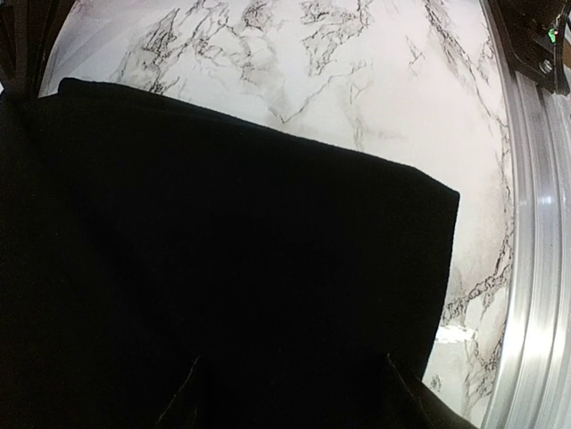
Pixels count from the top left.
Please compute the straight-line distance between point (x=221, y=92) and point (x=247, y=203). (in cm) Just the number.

6.0

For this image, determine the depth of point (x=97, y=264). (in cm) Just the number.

10.2

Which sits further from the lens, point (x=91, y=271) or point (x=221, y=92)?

point (x=221, y=92)

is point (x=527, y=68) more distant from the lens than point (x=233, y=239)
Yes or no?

Yes

